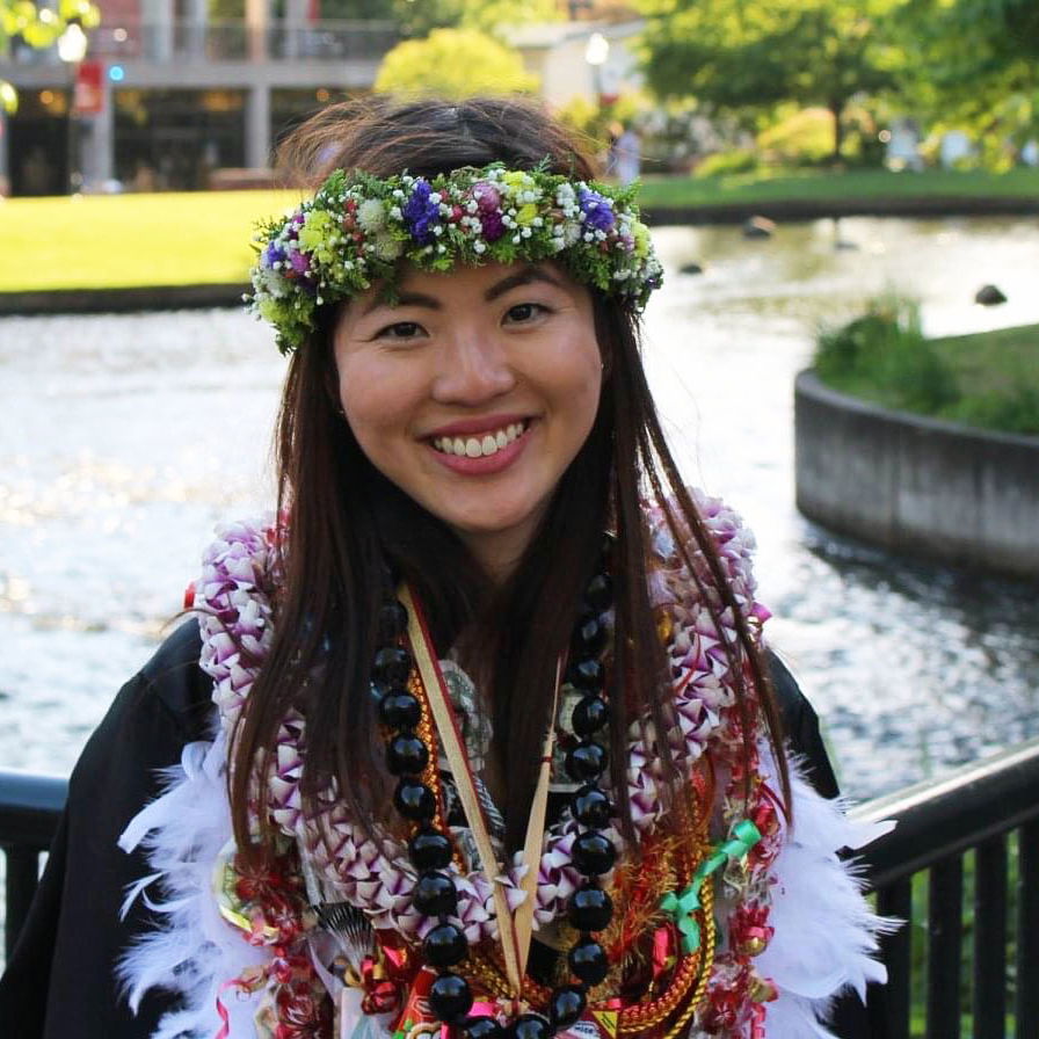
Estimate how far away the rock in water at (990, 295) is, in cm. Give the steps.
Opposite edges: (974, 298), (1007, 298)
True span ≈ 32.9 cm
Apparent span = 1007 - 974 = 33 px
Focal length ≈ 2100 px
Depth = focal length × true span / apparent span = 2100 × 32.9 / 33 = 2093.6 cm
